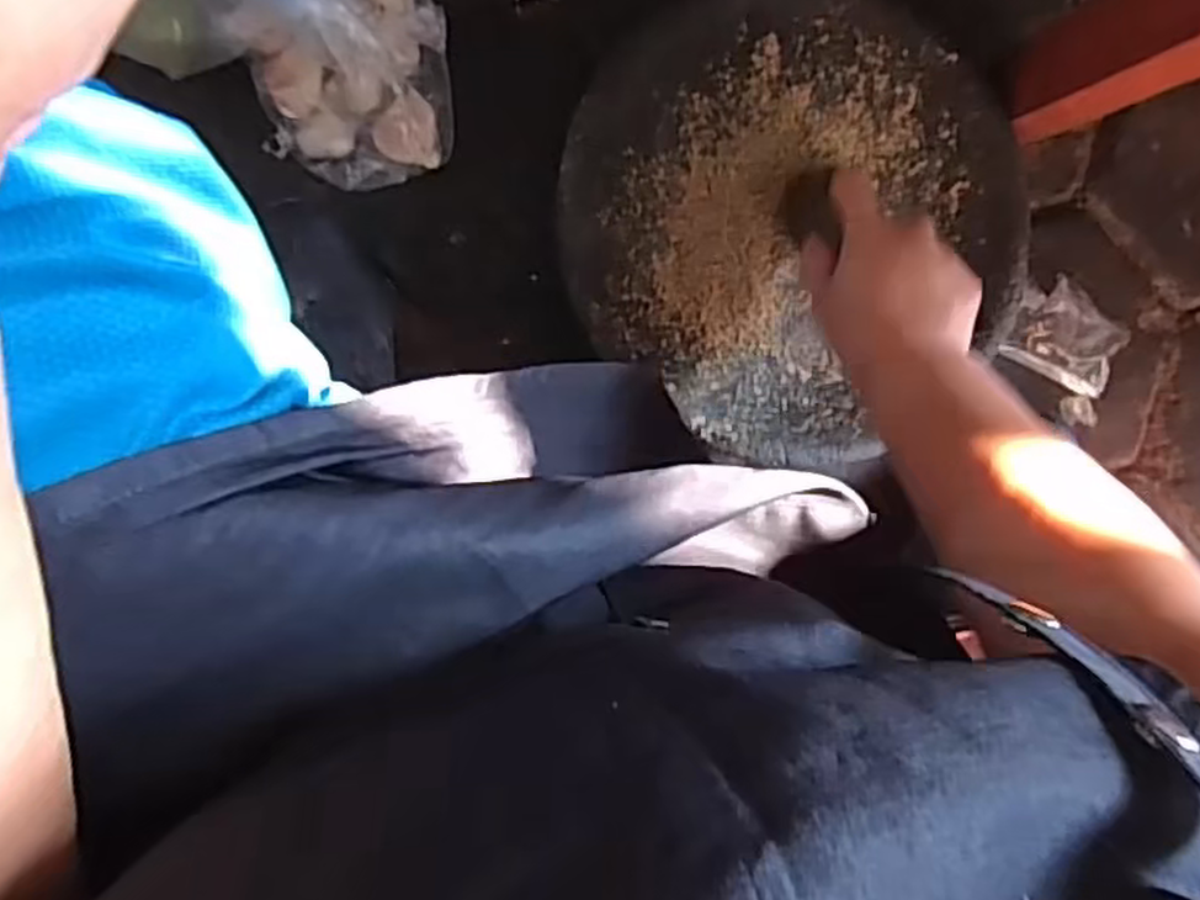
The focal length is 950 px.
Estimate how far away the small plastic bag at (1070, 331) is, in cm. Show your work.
Opposite edges: (1023, 292), (1126, 347)
Physical size ≈ 8.3 cm
Apparent size = √((1126 − 1023)² + (347 − 292)²) = 117 px
Distance from the camera = focal length × physical size ÷ apparent size = 950 × 8.3 ÷ 117 = 67.4 cm
